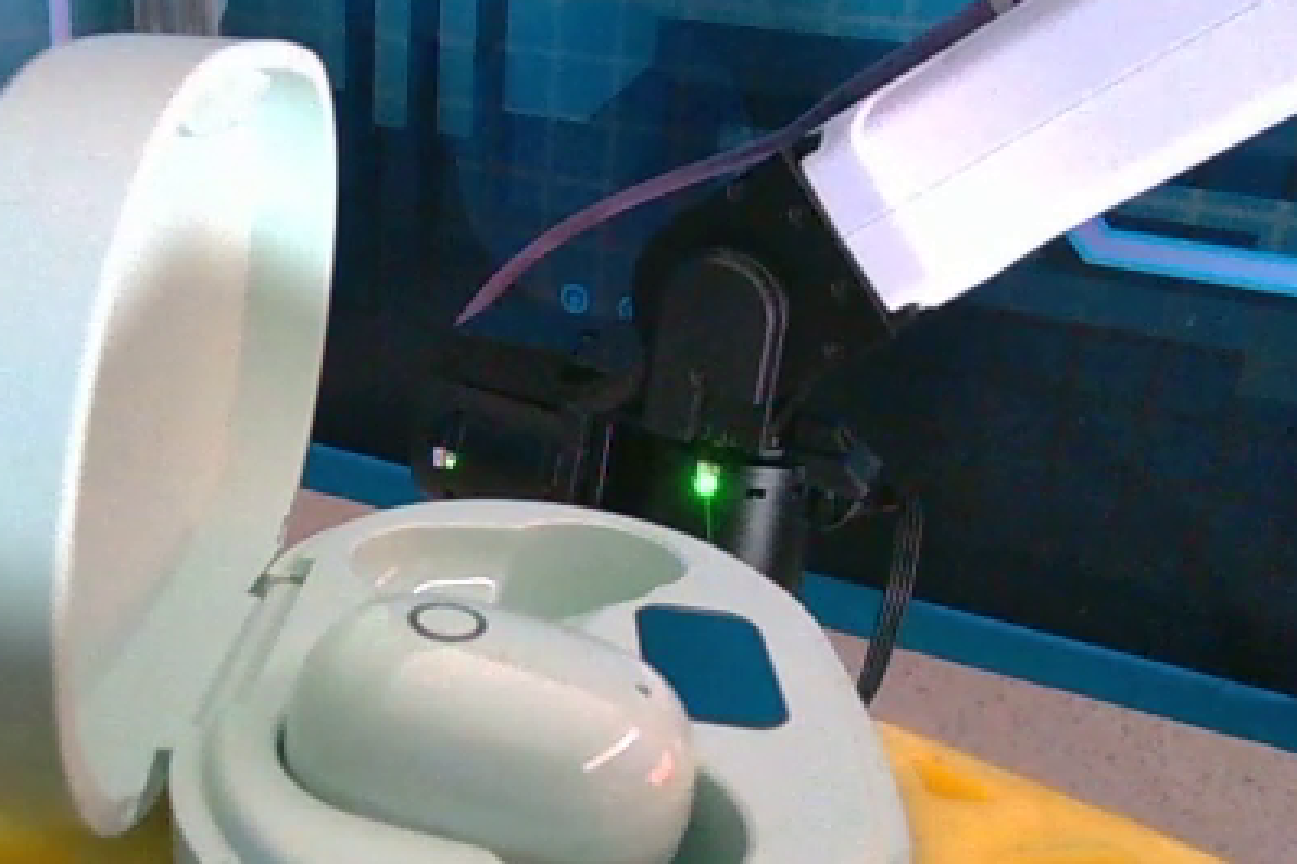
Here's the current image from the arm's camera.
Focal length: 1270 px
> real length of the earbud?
2.3 centimetres
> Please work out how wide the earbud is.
1.3 centimetres
